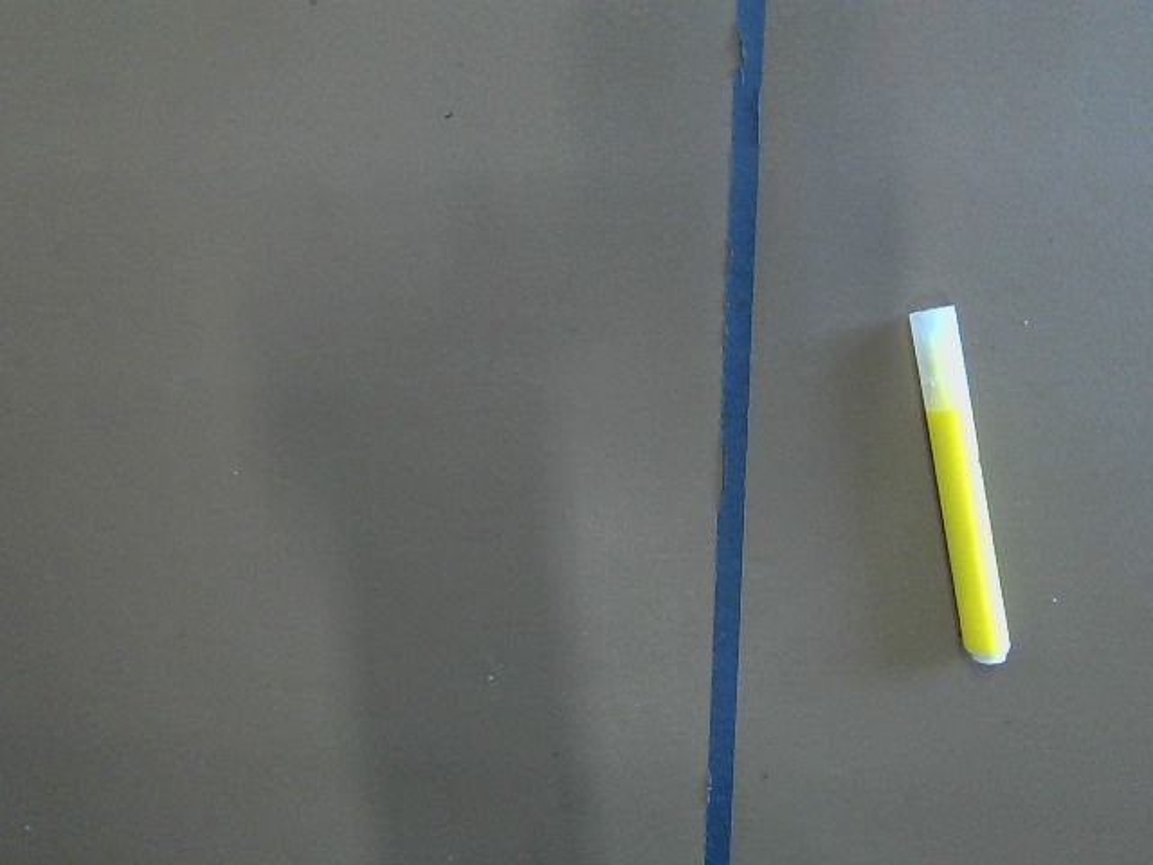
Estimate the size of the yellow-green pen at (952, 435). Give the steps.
Physical size ~ 13.3 cm
Endpoints: (931, 308), (990, 664)
Size in the image = sqrt((990 - 931)**2 + (664 - 308)**2) = 361 px
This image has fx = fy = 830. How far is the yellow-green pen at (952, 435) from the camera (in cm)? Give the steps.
Depth = focal length * physical size / size in the image = 830 * 13.3 / 361 = 30.6 cm
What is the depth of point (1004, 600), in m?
0.314
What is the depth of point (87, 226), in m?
0.327
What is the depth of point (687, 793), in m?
0.334
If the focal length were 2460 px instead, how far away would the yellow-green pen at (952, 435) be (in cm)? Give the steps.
Depth = focal length * physical size / size in the image = 2460 * 13.3 / 361 = 90.6 cm
